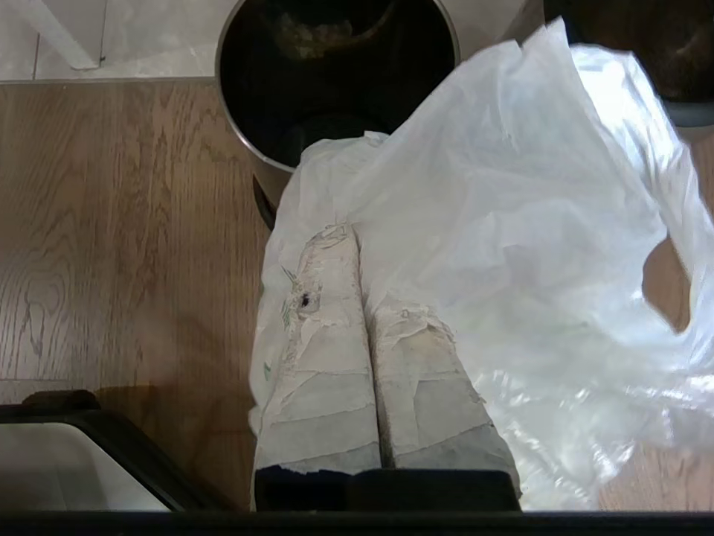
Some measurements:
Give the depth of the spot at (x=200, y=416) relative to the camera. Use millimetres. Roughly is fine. About 627 millimeters.
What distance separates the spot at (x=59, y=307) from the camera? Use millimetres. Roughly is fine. About 636 millimeters.
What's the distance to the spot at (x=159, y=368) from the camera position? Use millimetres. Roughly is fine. About 632 millimeters.
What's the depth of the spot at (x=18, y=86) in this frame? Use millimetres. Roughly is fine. About 683 millimeters.
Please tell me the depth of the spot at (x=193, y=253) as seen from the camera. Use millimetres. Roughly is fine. About 659 millimeters.
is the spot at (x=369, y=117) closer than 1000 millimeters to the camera Yes.
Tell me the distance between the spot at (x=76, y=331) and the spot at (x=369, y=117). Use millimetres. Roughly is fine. About 489 millimeters.
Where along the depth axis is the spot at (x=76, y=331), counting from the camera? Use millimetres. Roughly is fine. About 632 millimeters.
